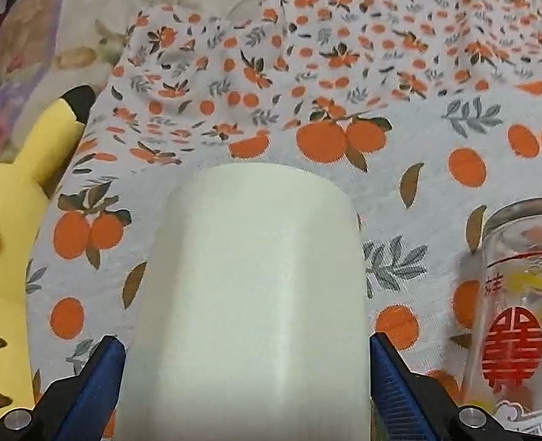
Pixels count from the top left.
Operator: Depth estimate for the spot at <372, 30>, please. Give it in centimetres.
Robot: 56.3 cm
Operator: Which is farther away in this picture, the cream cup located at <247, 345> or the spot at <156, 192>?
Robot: the spot at <156, 192>
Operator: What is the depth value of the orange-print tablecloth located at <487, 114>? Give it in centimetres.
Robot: 18.6 cm
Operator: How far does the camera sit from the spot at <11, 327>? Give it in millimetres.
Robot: 305 mm
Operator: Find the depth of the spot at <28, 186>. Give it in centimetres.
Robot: 37.8 cm
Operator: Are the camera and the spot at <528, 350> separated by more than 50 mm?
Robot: yes
